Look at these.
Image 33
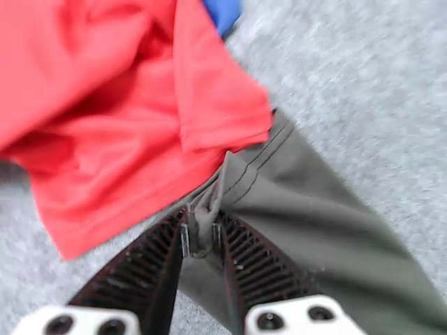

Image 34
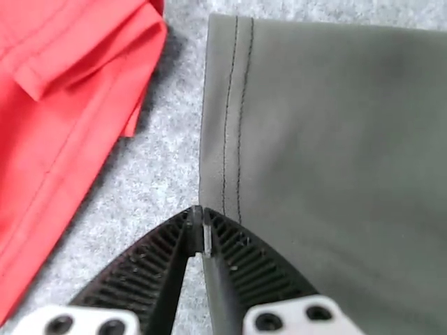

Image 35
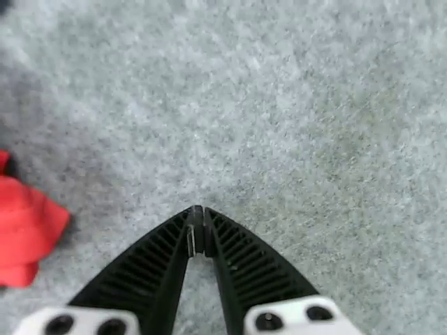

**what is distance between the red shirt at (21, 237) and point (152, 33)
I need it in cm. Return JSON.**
{"estimate_cm": 9.9}

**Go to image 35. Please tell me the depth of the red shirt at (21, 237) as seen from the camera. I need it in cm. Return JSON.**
{"estimate_cm": 11.2}

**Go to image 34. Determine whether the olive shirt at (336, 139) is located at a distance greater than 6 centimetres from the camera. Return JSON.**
{"estimate": true}

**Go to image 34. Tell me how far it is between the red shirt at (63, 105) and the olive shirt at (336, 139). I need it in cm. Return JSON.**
{"estimate_cm": 11.4}

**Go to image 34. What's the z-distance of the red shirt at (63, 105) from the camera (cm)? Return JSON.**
{"estimate_cm": 12.9}

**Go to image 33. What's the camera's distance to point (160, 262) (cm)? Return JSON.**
{"estimate_cm": 9.7}

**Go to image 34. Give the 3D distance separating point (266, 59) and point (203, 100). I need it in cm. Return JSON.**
{"estimate_cm": 3.3}

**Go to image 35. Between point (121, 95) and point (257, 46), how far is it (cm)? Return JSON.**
{"estimate_cm": 6.9}

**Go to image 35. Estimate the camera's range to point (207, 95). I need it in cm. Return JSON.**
{"estimate_cm": 15.3}

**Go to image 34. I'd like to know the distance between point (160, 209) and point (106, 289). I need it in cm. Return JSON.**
{"estimate_cm": 6.5}

